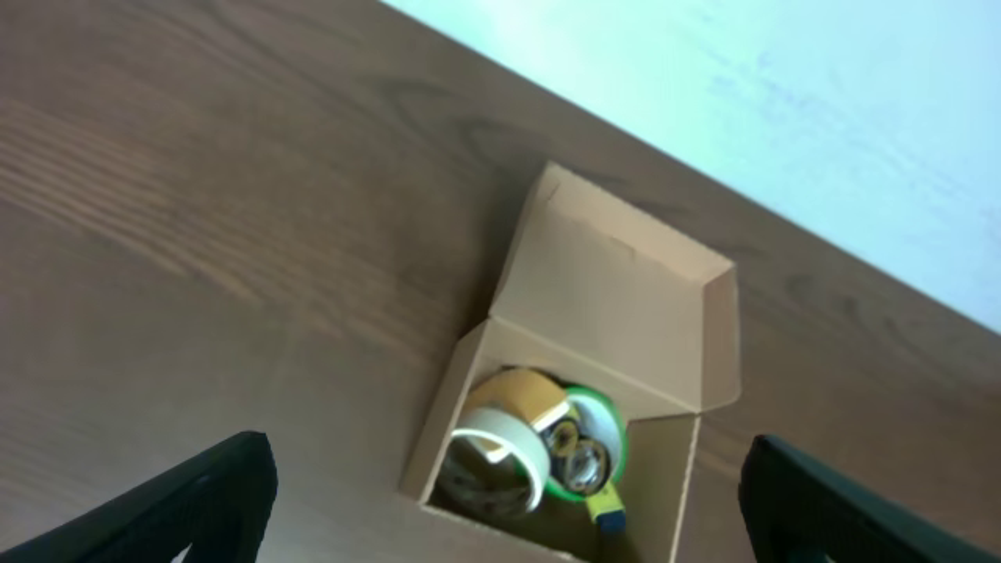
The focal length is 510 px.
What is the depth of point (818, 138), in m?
0.54
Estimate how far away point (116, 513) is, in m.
0.06
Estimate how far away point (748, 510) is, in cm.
9.3
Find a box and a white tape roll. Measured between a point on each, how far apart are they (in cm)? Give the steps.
Box: pixel (613, 310), depth ≈ 42.3 cm
White tape roll: pixel (491, 424), depth ≈ 36.4 cm
Offset in the image plane ≈ 12.7 cm
Depth offset = 42.3 − 36.4 = 5.9 cm
Distance = √(offset in the image plane² + depth offset²) = √(12.7² + 5.9²) = 14.0 cm
